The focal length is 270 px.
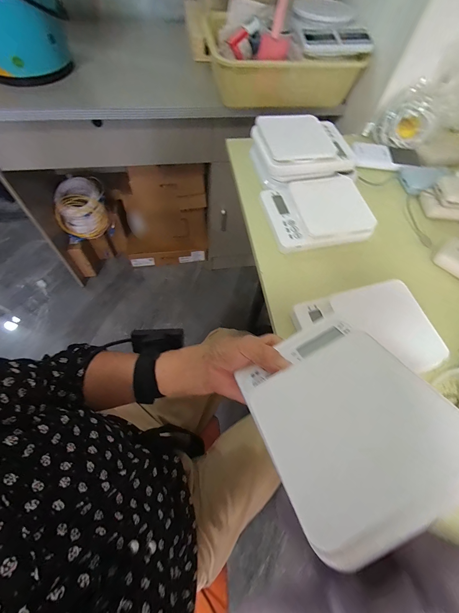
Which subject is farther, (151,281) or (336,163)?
(151,281)

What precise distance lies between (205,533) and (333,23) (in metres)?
1.07

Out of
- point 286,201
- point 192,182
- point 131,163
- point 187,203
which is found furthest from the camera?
point 187,203

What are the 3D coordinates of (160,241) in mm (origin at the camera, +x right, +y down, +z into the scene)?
(-313, -296, 1243)

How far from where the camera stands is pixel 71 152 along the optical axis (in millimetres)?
735

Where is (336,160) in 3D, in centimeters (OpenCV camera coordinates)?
(19.9, -27.2, 51.1)

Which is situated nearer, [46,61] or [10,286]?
[46,61]

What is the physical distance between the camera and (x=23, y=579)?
0.17 m

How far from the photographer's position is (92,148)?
2.436 ft

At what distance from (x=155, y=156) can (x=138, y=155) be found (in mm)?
48

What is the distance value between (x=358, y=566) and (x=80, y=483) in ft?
0.70

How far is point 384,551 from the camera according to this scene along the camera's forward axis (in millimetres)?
165

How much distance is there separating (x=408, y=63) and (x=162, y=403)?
33.57 inches

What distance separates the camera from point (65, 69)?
26.37 inches

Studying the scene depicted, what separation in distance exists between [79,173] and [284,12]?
2.842 feet

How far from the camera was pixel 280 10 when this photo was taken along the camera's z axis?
0.55 metres

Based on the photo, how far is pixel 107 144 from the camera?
2.448 ft

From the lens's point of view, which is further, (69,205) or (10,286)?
(10,286)

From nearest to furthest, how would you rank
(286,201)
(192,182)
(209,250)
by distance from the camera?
(286,201), (192,182), (209,250)

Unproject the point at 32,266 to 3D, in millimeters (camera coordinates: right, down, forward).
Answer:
(-967, -197, 1351)

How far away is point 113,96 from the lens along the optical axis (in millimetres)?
989

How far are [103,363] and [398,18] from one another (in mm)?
847

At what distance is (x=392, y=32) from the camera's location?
57.3 centimetres
